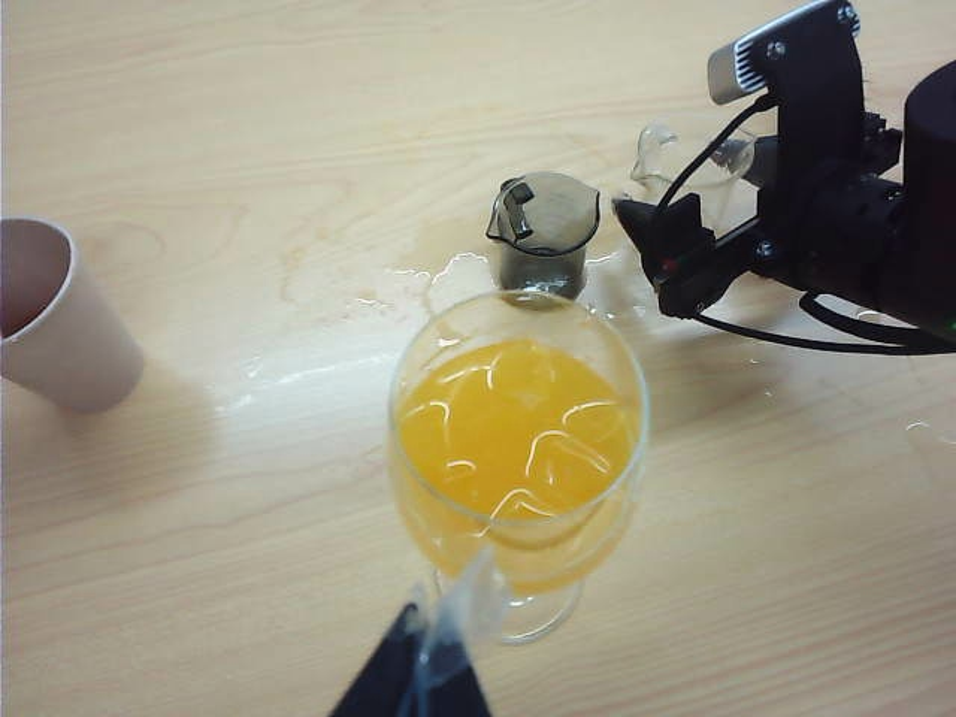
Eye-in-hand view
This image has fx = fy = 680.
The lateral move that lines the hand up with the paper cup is 8 inches left.
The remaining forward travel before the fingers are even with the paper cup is 9 inches.
